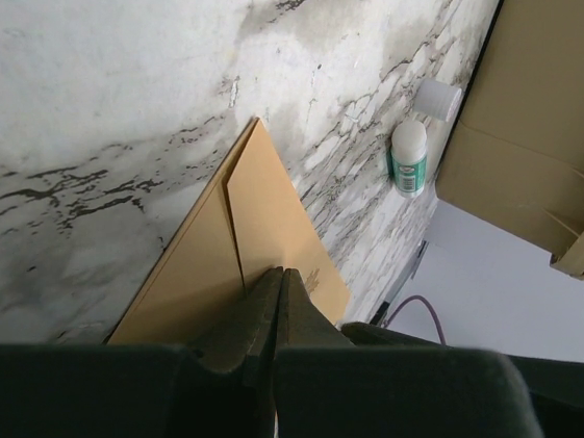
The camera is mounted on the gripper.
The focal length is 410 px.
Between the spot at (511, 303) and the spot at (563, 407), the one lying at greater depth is the spot at (511, 303).
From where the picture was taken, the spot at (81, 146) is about 6.1 centimetres away.
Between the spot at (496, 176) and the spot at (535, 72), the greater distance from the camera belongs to the spot at (496, 176).
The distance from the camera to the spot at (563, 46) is 32.8 centimetres.
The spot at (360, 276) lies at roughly 33.0 centimetres from the camera.
